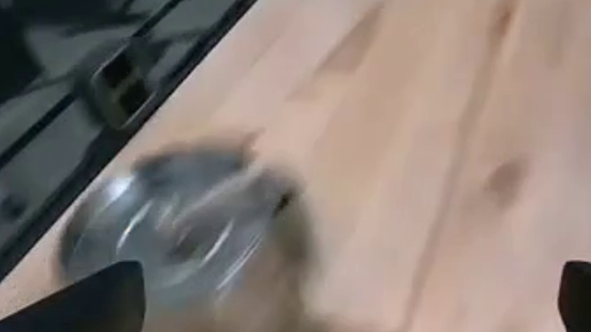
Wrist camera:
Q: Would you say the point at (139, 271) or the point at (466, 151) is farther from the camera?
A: the point at (466, 151)
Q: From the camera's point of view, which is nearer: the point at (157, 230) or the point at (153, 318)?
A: the point at (153, 318)
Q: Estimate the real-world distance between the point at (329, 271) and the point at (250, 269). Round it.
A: approximately 11cm
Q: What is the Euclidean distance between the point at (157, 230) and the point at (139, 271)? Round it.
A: approximately 10cm
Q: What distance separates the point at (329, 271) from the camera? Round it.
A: approximately 28cm
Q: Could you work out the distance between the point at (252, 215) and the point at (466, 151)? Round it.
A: approximately 17cm
